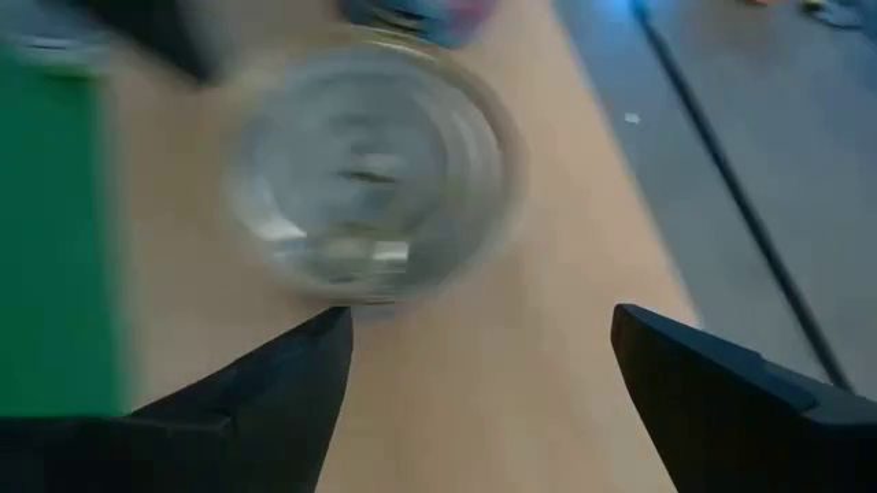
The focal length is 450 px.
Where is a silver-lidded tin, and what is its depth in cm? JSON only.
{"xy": [376, 178], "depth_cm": 17.8}
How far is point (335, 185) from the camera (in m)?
0.17
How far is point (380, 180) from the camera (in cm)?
17.8
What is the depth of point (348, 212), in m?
0.17
